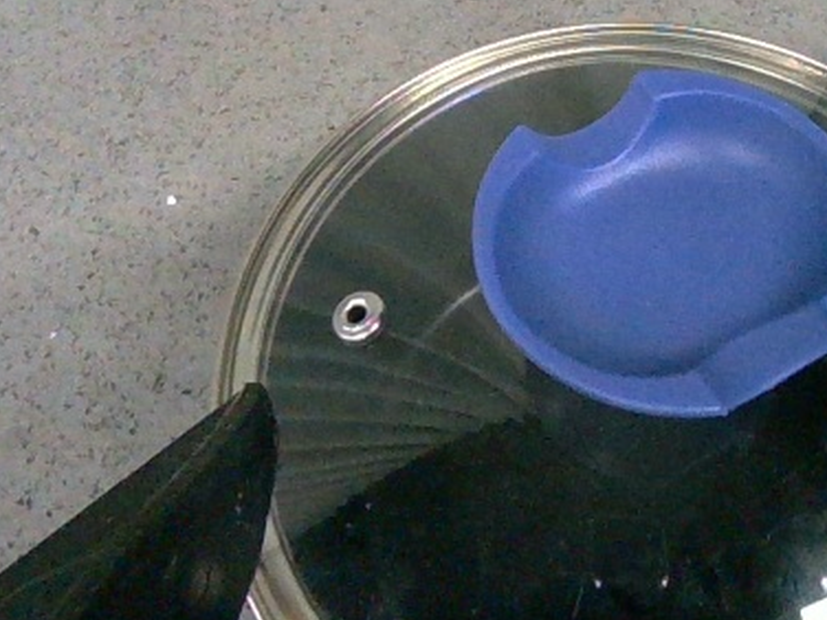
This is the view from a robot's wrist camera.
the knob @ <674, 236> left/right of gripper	right
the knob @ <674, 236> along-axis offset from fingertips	4cm
